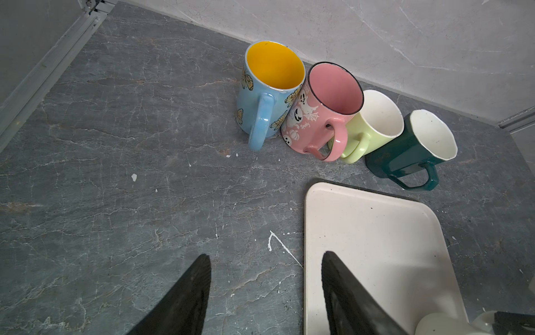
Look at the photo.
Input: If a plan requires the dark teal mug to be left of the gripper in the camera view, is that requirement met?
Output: No
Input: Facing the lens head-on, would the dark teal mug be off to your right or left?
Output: Left
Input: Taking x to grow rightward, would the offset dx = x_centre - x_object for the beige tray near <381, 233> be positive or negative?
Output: Negative
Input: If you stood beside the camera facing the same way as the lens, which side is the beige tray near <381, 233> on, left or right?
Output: Right
